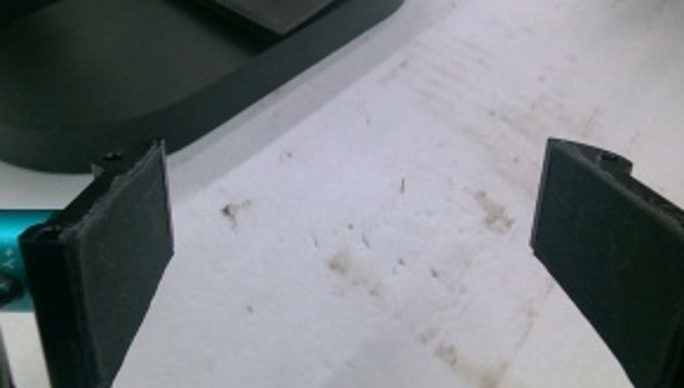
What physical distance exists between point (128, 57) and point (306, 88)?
95mm

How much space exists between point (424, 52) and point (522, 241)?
0.410 ft

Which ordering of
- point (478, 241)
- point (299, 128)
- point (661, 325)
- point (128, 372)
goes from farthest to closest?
point (299, 128) > point (478, 241) > point (128, 372) > point (661, 325)

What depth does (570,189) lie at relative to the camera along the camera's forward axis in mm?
99

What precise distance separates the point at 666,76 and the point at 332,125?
20.9 centimetres

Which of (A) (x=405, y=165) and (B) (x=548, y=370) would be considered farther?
(A) (x=405, y=165)

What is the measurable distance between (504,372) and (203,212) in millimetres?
131

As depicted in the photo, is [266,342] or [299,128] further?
[299,128]

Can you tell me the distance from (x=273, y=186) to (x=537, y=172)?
0.127 metres

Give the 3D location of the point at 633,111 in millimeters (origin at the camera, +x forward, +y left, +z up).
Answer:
(288, -159, 46)

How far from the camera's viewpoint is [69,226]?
0.069m

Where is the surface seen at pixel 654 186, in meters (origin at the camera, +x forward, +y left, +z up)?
(0.257, -0.151, 0.004)

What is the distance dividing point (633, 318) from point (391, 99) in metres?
0.198

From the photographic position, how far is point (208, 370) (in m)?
0.177

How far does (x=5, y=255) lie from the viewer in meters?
0.074

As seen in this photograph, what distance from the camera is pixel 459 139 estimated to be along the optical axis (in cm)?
25.7

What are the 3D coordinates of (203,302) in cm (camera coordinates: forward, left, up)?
(19.0, 5.2, -4.0)

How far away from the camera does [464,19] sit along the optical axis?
319 mm

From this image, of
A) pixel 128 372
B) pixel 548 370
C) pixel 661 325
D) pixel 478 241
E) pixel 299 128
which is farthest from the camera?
pixel 299 128

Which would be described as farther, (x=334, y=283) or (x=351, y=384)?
(x=334, y=283)

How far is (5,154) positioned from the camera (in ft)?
0.671

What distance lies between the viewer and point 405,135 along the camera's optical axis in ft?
0.833

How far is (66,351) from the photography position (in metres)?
0.071
